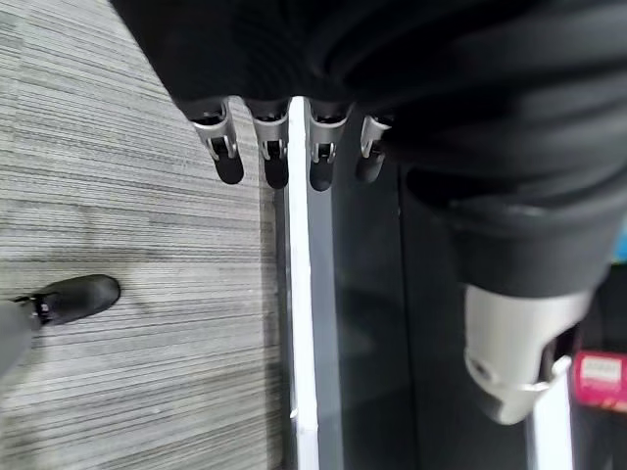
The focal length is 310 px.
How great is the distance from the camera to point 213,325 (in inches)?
25.34

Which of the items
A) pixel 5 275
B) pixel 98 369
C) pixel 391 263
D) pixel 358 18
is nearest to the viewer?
pixel 358 18

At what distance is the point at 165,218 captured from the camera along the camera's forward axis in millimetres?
605

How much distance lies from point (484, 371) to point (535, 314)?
26mm

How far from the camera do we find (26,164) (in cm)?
49.3

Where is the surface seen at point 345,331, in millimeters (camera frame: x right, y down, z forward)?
(54, 166, 645)

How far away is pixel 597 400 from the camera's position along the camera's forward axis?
332 millimetres

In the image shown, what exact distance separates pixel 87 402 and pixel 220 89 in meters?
0.639

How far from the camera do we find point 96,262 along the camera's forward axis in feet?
1.766

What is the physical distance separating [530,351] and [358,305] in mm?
602

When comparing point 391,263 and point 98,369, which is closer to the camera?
point 98,369

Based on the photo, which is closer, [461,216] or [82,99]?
[461,216]

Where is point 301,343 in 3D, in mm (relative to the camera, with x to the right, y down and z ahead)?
(-35, 172, 581)

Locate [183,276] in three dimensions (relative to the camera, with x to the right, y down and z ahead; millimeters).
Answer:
(-274, 48, 617)

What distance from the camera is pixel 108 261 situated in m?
0.548

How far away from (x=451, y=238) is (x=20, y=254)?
2.133 feet

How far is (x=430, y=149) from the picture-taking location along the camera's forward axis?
0.203ft

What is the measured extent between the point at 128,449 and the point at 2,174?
0.502 meters

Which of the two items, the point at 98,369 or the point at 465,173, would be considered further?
the point at 98,369

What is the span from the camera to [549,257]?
63mm

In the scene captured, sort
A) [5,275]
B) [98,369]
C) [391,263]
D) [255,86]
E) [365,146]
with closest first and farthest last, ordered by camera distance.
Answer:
[255,86] < [365,146] < [5,275] < [98,369] < [391,263]

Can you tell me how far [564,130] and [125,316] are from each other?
0.655 metres

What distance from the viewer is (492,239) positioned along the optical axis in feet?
0.214
